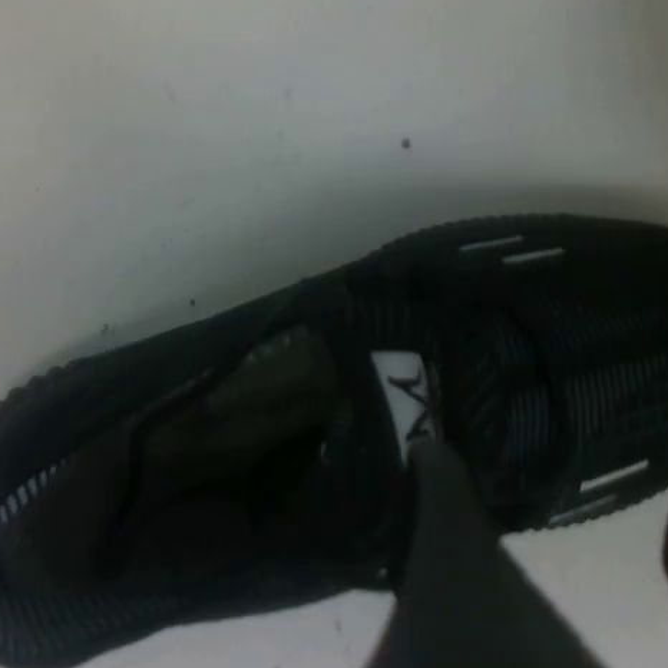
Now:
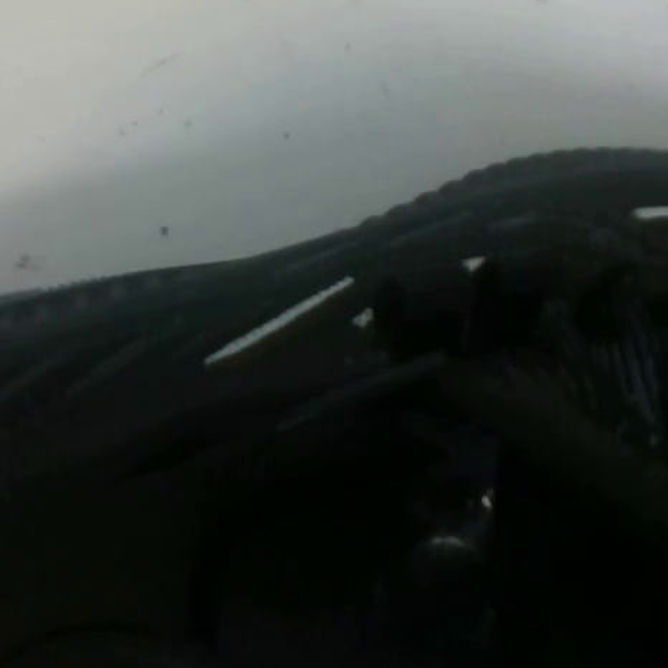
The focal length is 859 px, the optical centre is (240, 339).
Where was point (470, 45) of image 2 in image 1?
[368, 184]
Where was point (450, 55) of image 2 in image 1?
[357, 190]
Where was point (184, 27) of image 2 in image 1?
[198, 187]
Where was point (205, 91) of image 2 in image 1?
[214, 221]
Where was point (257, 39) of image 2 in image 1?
[242, 190]
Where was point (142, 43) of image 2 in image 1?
[174, 197]
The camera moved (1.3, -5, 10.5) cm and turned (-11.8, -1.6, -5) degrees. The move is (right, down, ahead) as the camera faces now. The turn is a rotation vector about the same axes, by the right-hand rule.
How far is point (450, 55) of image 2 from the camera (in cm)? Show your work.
In image 1: (357, 190)
Lens distortion: small
With the camera's turn undone = (357, 190) rotated by (11.8, 1.6, 5) degrees = (411, 10)
Disparity in y = 10 − 55 = -45 px
Pixels from centre = 10 − 339 = -329 px
Depth = (focal length × move down − pixels from centre × move ahead) ÷ disparity = (859 × (-5) − (-329) × 10.5) ÷ (-45) = (-4295 − (-3454.5)) ÷ (-45) = -840.5 ÷ (-45) = 18.7 cm
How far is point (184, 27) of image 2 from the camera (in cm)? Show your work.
In image 1: (198, 187)
Lens distortion: small
With the camera's turn undone = (198, 187) rotated by (11.8, 1.6, 5) degrees = (243, -7)
Disparity in x = 243 − 184 = 59 px
Pixels from centre = 243 − 240 = 3 px
Depth = (focal length × move right − pixels from centre × move ahead) ÷ disparity = (859 × 1.3 − 3 × 10.5) ÷ 59 = (1116.7 − 31.5) ÷ 59 = 1085.2 ÷ 59 = 18.4 cm
